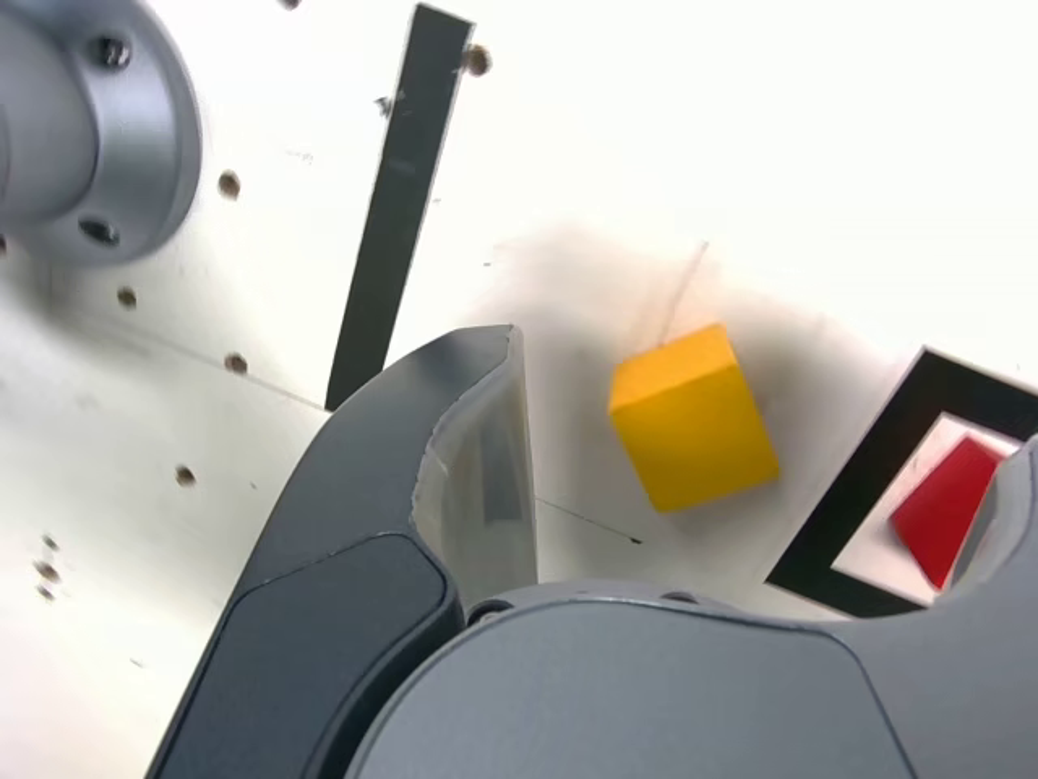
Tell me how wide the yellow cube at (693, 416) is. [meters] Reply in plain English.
Looks like 0.039 m.

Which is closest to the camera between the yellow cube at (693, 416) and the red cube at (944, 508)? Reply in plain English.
Closer: the yellow cube

